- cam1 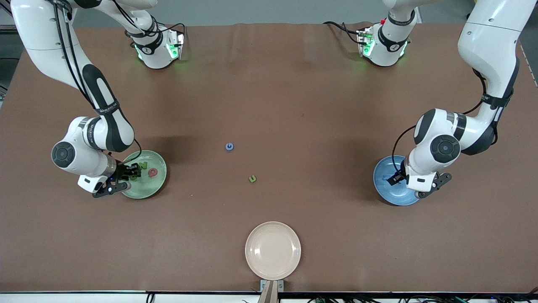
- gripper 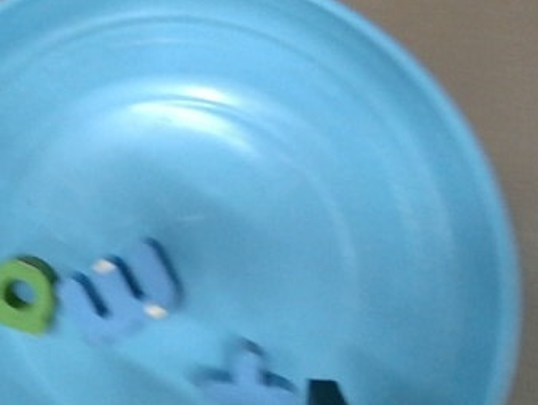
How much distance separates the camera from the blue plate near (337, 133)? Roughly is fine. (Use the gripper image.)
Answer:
0.19 m
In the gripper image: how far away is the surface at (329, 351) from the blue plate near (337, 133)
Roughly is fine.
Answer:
0.07 m
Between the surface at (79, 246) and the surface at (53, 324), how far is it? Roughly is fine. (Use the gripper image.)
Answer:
0.03 m
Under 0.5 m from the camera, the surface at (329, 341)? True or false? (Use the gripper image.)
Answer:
True
